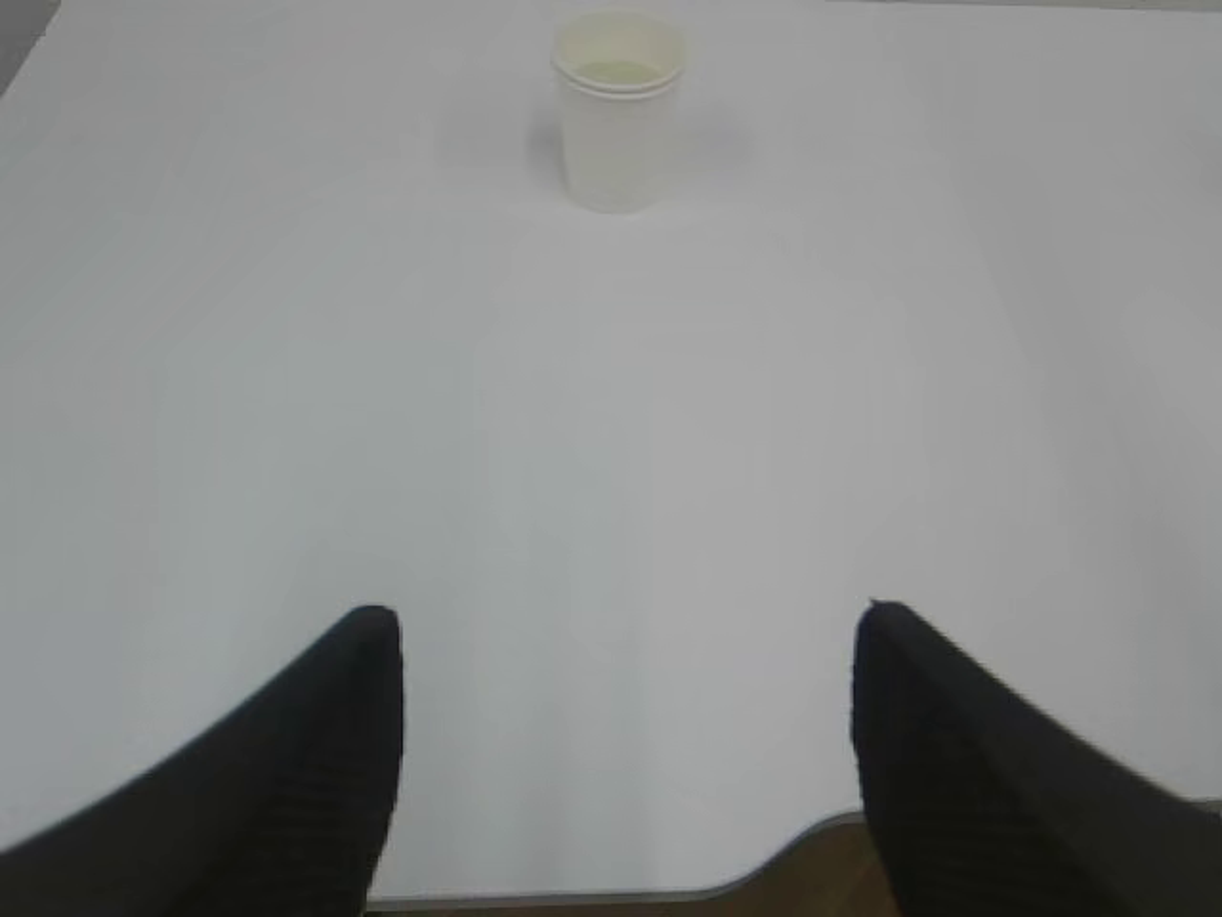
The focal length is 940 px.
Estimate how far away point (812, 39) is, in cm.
65.4
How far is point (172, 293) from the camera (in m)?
0.474
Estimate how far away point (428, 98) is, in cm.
58.9
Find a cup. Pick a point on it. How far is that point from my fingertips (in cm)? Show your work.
Where the fingertips would meet: at (628, 674), depth ≈ 12.0 cm
Cup: at (617, 58), depth ≈ 49.5 cm
Ahead = object depth - fingertip depth = 49.5 - 12.0 = 37.5 cm
Right of the fingertips ≈ 0.1 cm
Down from the fingertips ≈ -22.5 cm
Total distance = sqrt(ahead^2 + right^2 + down^2) = sqrt(37.5^2 + 0.1^2 + (-22.5)^2) = 43.7 cm
